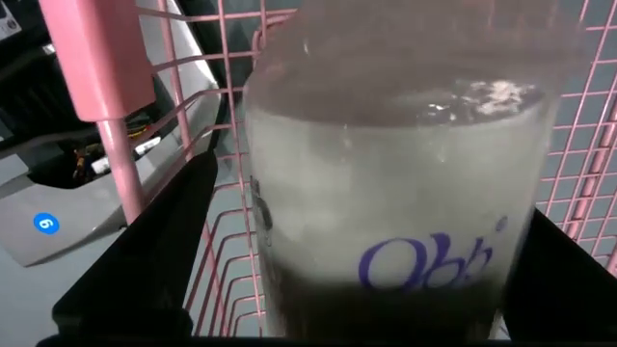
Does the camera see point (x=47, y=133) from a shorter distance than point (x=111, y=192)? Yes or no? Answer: Yes.
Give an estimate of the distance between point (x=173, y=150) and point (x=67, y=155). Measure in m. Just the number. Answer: 0.272
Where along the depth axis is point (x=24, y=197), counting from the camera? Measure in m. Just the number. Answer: 0.603
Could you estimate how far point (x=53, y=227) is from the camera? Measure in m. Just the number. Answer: 0.633
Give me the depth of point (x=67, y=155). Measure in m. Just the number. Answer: 0.688
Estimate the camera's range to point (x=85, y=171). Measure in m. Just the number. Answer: 0.657
